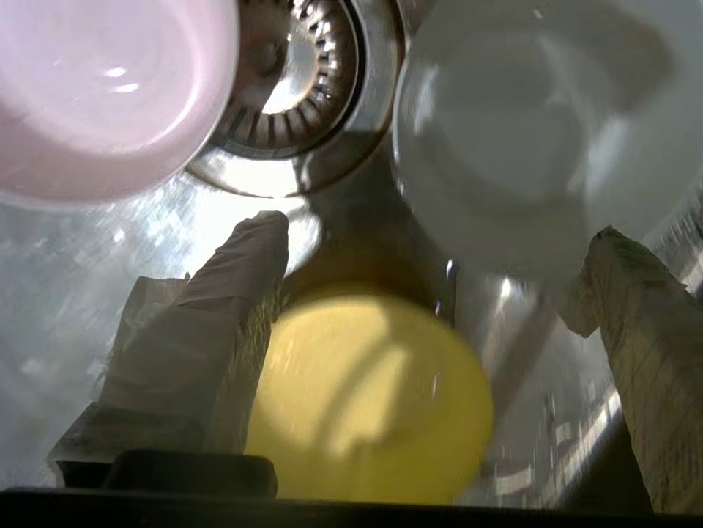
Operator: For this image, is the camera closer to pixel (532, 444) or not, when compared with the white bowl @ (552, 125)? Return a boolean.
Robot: false
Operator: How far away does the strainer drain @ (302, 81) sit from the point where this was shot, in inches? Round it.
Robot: ~8 inches
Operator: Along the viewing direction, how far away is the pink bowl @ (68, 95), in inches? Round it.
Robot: ~7 inches
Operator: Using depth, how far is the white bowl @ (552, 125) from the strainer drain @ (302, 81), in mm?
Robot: ~111 millimetres
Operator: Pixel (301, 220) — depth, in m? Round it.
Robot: ~0.22 metres
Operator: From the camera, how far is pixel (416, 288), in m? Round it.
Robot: ~0.22 metres
